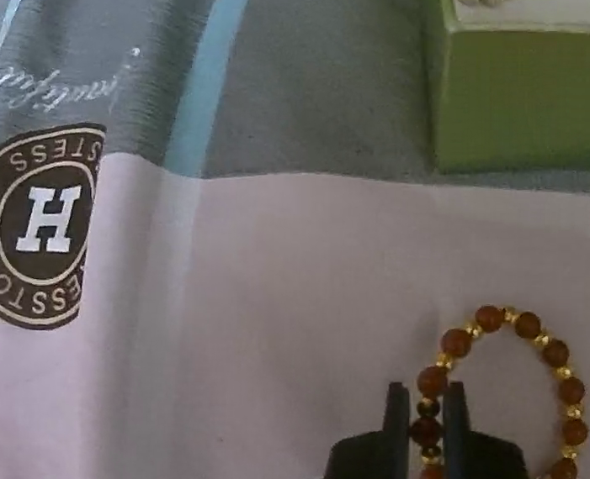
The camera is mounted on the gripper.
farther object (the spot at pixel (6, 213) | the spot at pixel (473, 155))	the spot at pixel (6, 213)
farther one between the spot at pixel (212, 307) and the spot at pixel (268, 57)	the spot at pixel (268, 57)
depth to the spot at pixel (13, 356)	168 millimetres
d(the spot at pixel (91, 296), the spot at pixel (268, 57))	105 millimetres
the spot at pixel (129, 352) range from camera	153 millimetres
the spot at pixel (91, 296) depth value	153 millimetres
